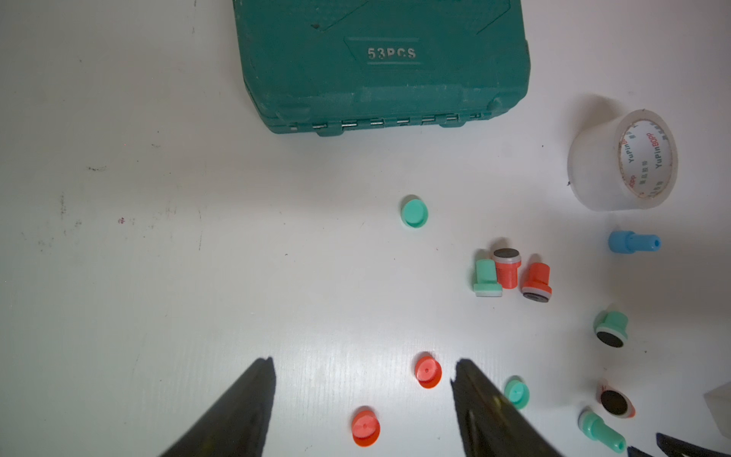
The vertical component of the green case at (346,64)'s offset from the gripper axis, in the wrist image, is 10.4 centimetres up.
Measured at the fingertips, my distance to the red cap at (427,370) is 19.0 centimetres.
Measured at the fingertips, my distance to the teal cap at (415,213) is 18.0 centimetres.
With respect to the gripper tips, the lateral displacement of the green case at (346,64) is 1.3 centimetres left.
Along where the gripper points, the separation between its tips and the green case at (346,64) is 15.9 centimetres.
